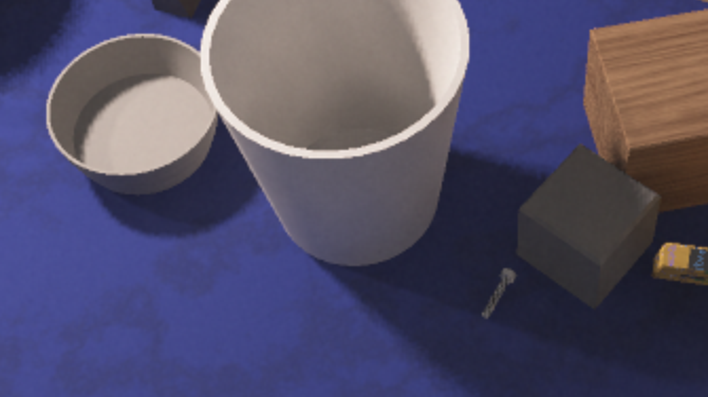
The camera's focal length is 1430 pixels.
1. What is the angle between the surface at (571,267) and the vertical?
0°
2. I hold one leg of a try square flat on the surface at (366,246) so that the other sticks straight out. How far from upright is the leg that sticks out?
82°
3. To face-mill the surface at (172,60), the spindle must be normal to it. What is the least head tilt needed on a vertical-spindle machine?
76°
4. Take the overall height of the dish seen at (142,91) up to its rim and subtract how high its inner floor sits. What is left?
2.0 centimetres
